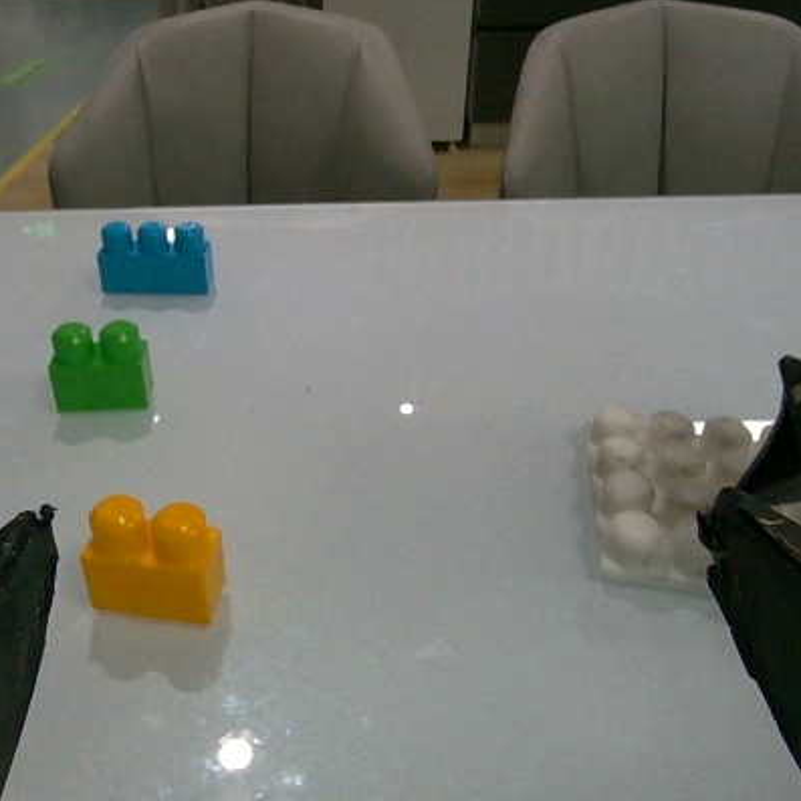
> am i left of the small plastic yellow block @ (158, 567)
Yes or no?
no
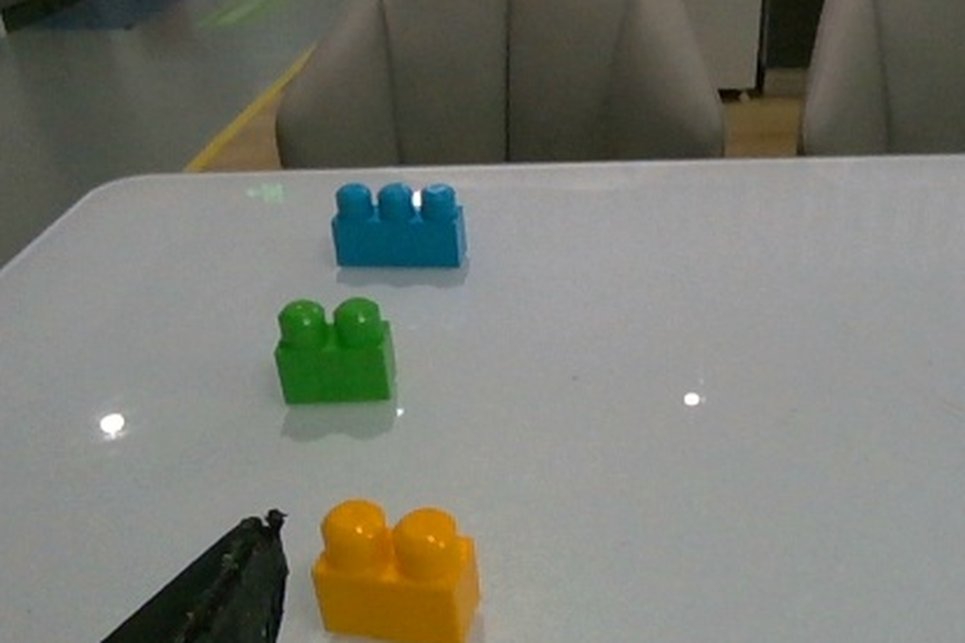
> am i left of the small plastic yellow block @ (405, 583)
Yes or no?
no
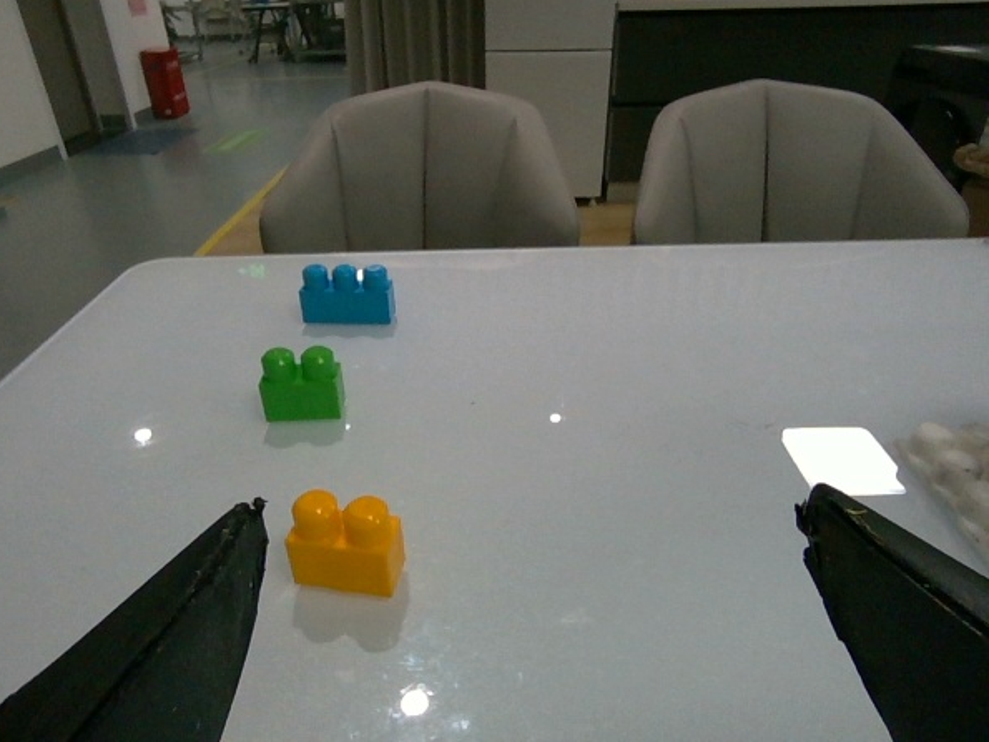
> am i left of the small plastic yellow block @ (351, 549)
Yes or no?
no
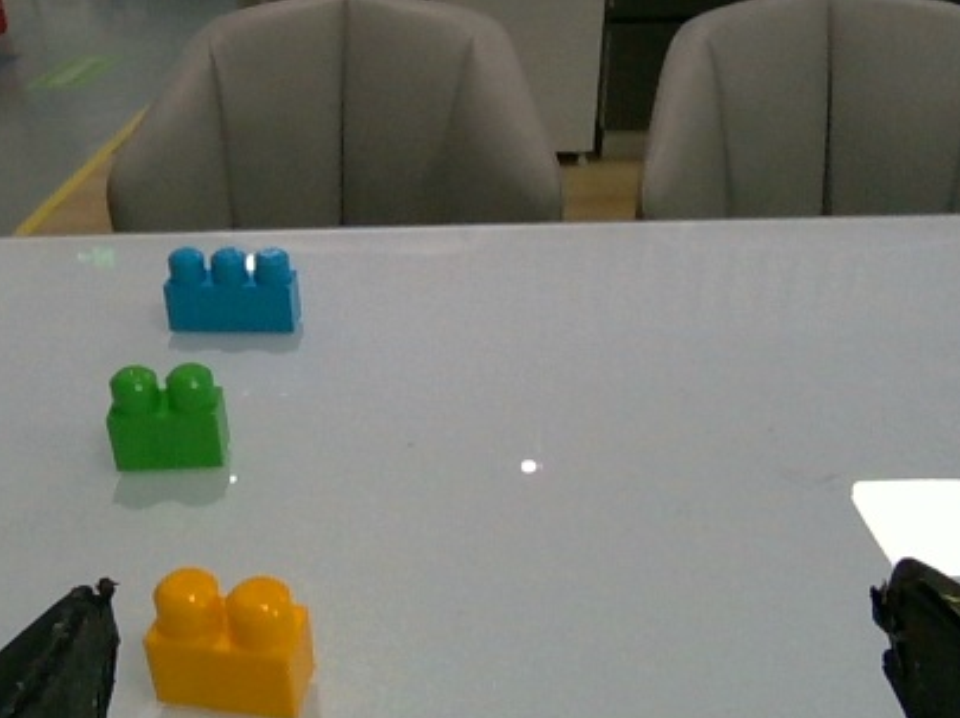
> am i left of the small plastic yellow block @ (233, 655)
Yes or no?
no
